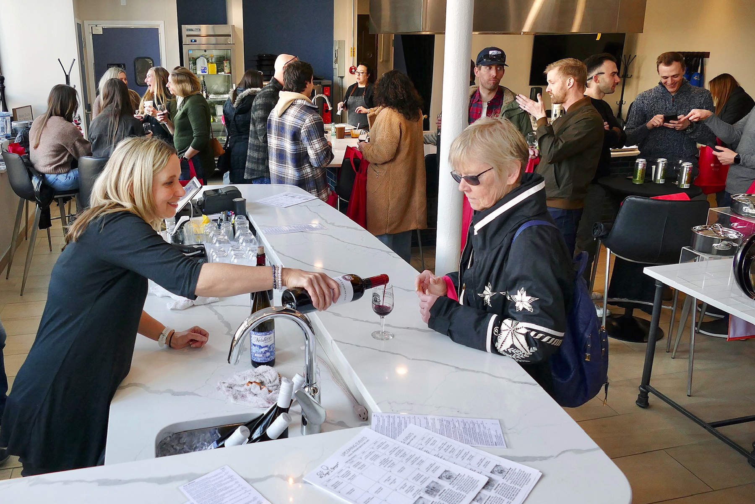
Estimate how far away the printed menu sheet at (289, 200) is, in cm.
374.0
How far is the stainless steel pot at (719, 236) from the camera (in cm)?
297.1
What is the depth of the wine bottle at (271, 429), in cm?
146.1
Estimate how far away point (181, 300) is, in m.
2.50
